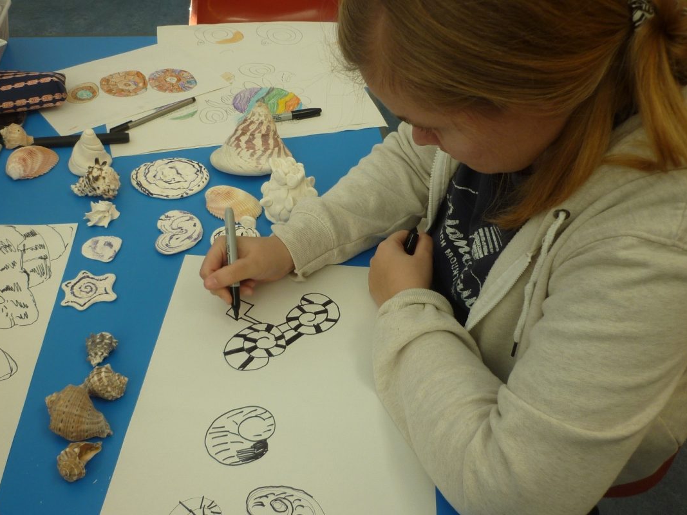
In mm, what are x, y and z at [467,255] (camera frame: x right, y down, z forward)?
(162, -3, 772)

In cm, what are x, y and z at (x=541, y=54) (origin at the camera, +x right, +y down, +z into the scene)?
(16, -16, 47)

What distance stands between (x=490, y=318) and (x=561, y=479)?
8.0 inches

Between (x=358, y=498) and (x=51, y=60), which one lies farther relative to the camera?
(x=51, y=60)

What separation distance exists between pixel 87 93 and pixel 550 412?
987 mm

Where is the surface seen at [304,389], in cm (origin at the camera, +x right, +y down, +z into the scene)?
(-5, 15, 68)

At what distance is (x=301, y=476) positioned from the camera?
1.98 feet

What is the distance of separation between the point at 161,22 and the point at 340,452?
2501 mm

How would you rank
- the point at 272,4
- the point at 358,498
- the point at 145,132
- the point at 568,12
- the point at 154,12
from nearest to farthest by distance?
the point at 568,12
the point at 358,498
the point at 145,132
the point at 272,4
the point at 154,12

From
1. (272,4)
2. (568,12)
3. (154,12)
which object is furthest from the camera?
(154,12)

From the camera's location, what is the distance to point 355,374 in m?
0.70

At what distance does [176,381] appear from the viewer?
67 centimetres

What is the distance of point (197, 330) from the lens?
0.73 metres

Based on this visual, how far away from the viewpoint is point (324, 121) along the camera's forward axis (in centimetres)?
108

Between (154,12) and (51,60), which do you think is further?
(154,12)

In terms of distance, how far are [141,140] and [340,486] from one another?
2.26ft

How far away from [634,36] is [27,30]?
268 cm

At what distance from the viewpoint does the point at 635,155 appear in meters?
0.51

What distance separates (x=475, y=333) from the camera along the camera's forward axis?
2.33 feet

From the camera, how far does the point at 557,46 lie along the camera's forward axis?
1.51 feet

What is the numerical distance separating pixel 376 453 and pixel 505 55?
0.41 meters

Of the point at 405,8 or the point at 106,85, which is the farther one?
the point at 106,85

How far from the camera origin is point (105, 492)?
58 centimetres
